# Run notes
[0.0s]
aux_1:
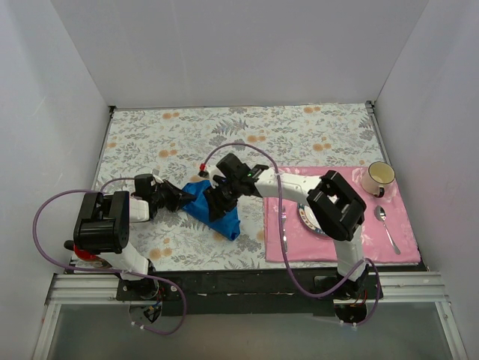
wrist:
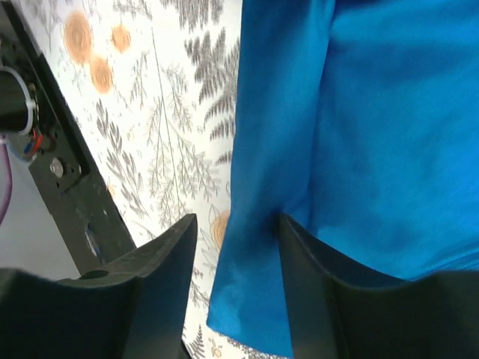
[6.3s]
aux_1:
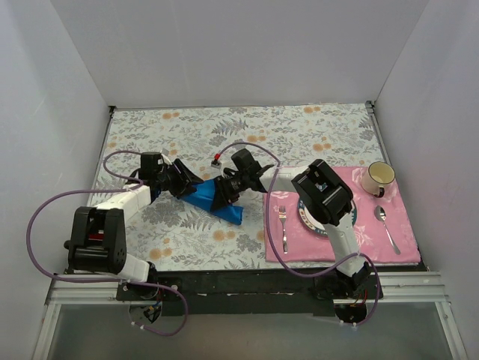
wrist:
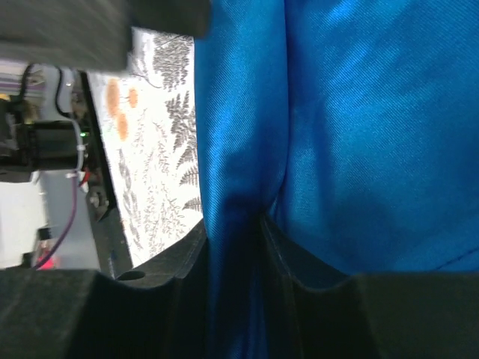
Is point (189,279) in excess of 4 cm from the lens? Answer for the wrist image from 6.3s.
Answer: yes
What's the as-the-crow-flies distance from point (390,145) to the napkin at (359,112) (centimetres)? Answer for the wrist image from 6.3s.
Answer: 1.7 cm
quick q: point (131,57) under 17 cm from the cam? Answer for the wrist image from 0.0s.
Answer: no
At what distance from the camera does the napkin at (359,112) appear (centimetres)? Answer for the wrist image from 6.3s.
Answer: 10.9 cm
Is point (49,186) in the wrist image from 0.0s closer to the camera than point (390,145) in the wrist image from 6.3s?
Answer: no
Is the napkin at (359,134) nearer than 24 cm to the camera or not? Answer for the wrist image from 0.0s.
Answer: yes
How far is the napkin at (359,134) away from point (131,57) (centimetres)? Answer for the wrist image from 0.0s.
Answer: 17.7 cm
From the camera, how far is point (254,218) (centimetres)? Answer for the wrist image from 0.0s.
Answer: 15.9 cm
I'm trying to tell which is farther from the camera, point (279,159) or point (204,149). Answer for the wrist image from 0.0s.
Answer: point (204,149)
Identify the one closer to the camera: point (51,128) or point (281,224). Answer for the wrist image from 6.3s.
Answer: point (281,224)
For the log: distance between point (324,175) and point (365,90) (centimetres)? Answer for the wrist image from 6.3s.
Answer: 3.6 cm
